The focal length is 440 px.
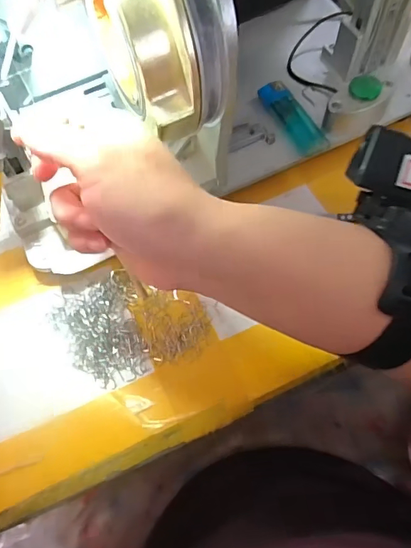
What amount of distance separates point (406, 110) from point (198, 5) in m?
0.26

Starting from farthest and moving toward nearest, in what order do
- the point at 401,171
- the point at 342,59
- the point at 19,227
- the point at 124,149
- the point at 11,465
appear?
the point at 342,59, the point at 19,227, the point at 11,465, the point at 401,171, the point at 124,149

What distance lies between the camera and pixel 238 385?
30.0 cm

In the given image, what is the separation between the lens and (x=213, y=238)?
0.631 ft

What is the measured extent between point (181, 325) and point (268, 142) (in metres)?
0.17

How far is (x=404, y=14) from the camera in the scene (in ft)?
1.19

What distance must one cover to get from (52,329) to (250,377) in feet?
0.47

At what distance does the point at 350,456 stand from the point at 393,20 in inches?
14.89

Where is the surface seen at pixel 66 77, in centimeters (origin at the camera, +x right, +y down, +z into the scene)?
(-12.3, -17.3, 38.6)

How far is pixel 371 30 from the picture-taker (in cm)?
36.3

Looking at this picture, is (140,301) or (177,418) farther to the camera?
(140,301)

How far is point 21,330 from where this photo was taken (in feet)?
1.03

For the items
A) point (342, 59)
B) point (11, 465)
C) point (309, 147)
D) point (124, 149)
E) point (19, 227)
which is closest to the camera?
point (124, 149)

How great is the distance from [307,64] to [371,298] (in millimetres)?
281

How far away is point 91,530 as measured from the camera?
440 millimetres

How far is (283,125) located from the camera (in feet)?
1.21

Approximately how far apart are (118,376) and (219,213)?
0.16 meters

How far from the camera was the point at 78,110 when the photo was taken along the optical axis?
232mm

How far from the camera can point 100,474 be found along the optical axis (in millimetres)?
275

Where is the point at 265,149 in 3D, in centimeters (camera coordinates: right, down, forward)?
(4.8, -10.0, 36.3)

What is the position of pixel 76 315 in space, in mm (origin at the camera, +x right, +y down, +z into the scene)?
(-94, 30, 318)

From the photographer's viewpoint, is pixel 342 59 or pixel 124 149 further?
pixel 342 59

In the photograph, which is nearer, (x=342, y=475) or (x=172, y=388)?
(x=172, y=388)
